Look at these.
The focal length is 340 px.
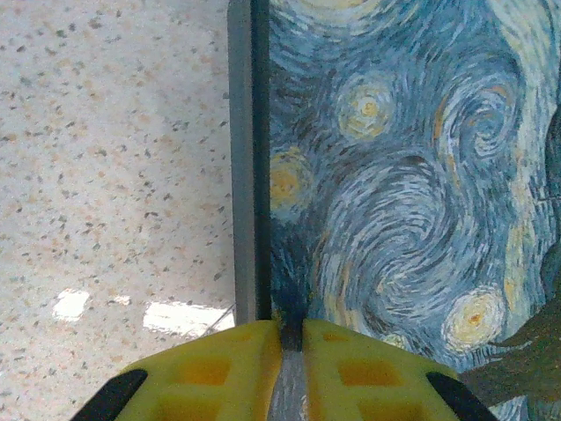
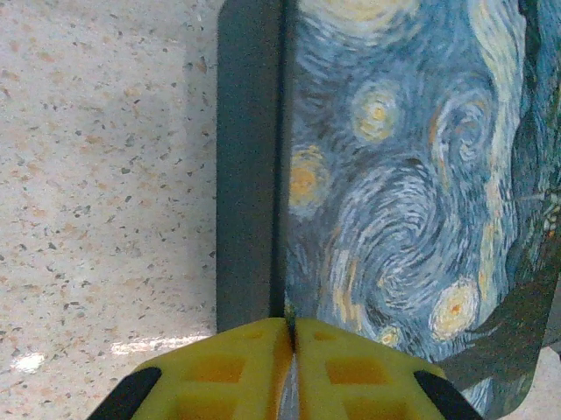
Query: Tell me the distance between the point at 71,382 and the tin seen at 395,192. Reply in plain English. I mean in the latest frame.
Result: About 15.5 centimetres, straight-line.
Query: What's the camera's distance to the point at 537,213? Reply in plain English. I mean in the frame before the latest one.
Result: That's 9.9 centimetres.
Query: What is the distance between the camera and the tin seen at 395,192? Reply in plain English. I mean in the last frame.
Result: Around 9.3 centimetres.
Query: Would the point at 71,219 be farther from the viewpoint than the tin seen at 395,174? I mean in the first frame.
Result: yes
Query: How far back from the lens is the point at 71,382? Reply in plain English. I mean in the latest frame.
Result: Depth: 14.6 centimetres.
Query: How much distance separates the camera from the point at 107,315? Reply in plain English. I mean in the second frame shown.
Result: About 14.5 centimetres.
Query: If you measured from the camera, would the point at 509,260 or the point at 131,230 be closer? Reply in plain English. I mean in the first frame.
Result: The closer one is the point at 509,260.
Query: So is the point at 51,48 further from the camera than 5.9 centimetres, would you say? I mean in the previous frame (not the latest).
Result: yes
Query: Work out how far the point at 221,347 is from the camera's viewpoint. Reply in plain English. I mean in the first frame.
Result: Depth: 7.2 centimetres.
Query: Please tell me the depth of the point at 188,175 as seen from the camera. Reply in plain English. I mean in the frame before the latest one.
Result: It's 14.7 centimetres away.
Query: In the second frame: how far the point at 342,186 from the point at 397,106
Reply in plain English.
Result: Just about 2.5 centimetres.
